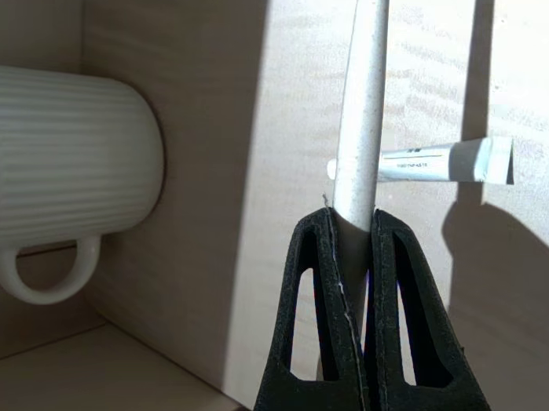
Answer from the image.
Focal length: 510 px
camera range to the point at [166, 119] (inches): 11.6
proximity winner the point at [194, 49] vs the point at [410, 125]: point at [410, 125]
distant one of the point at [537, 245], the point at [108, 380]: point at [108, 380]
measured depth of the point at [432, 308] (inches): 3.8
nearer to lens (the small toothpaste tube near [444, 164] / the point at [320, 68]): small toothpaste tube near [444, 164]
